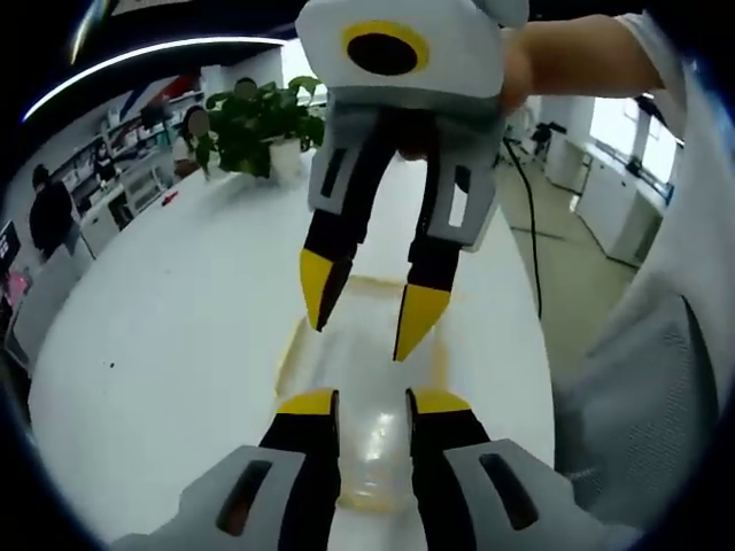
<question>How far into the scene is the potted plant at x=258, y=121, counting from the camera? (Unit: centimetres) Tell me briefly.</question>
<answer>The potted plant at x=258, y=121 sits 41.6 cm from the camera.</answer>
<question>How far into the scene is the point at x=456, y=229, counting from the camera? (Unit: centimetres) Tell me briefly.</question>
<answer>The point at x=456, y=229 sits 10.3 cm from the camera.</answer>
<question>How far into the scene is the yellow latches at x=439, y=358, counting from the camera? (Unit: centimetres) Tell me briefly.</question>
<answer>The yellow latches at x=439, y=358 sits 23.5 cm from the camera.</answer>
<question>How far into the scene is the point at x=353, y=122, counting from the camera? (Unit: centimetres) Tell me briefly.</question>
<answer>The point at x=353, y=122 sits 10.5 cm from the camera.</answer>
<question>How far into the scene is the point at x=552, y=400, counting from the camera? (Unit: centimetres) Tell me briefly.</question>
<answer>The point at x=552, y=400 sits 19.0 cm from the camera.</answer>
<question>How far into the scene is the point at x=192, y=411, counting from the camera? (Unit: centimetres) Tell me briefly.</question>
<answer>The point at x=192, y=411 sits 18.0 cm from the camera.</answer>
